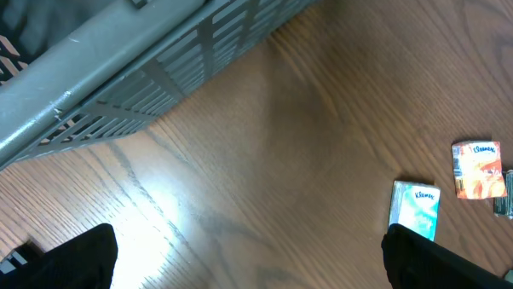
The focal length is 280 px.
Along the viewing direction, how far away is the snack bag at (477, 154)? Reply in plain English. 35.4 centimeters, roughly.
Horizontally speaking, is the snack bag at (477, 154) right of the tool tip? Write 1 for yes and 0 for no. 1
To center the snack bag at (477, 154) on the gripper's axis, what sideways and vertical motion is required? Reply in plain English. Shift 29.8 centimeters right and 9.7 centimeters down.
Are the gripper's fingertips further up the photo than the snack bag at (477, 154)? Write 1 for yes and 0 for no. 0.
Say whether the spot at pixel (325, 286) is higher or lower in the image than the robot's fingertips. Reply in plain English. The spot at pixel (325, 286) is lower in the image.
